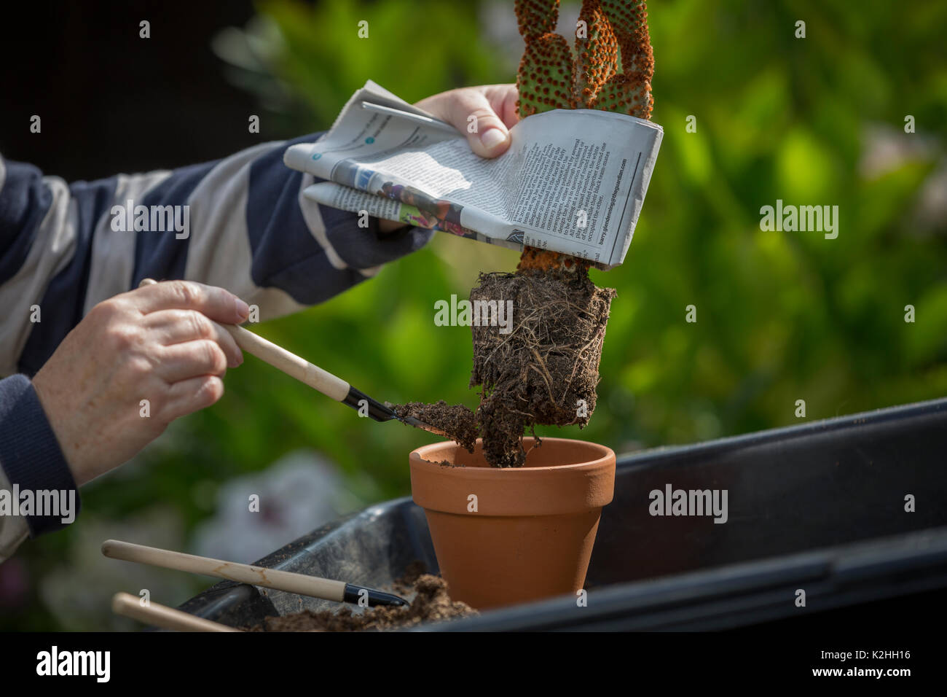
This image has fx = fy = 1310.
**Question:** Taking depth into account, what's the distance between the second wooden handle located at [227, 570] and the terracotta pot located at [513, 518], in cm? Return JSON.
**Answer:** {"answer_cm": 15.9}

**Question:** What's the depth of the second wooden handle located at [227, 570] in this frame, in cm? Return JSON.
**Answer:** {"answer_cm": 71.1}

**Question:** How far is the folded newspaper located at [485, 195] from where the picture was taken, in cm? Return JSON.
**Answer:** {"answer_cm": 76.8}

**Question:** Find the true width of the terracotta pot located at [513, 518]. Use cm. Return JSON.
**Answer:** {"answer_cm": 10.3}

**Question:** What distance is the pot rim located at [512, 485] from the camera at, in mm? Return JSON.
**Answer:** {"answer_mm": 726}

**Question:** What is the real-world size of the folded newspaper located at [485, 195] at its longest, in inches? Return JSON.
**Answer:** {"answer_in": 8.3}

